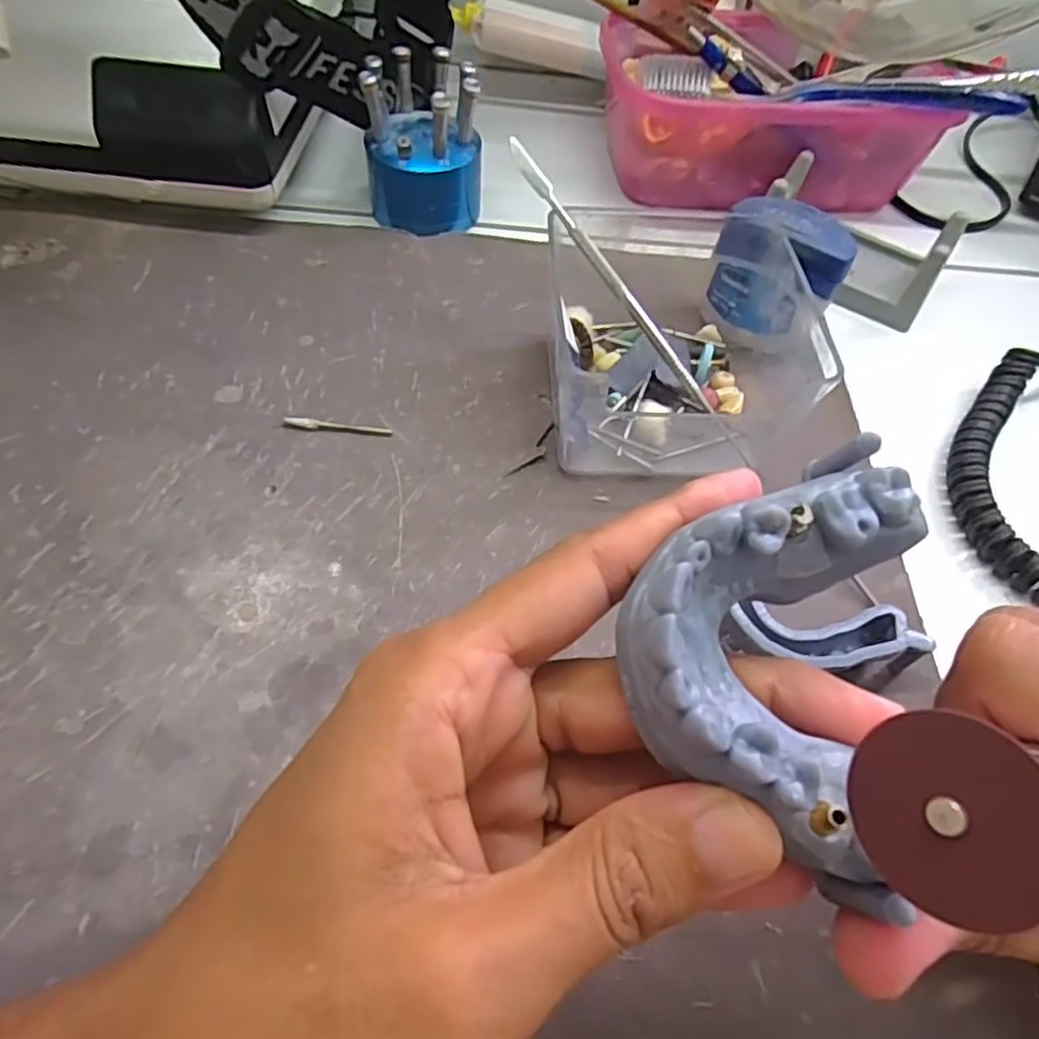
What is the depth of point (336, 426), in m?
0.269
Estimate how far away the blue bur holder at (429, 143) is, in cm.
33.6
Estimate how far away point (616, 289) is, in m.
0.259
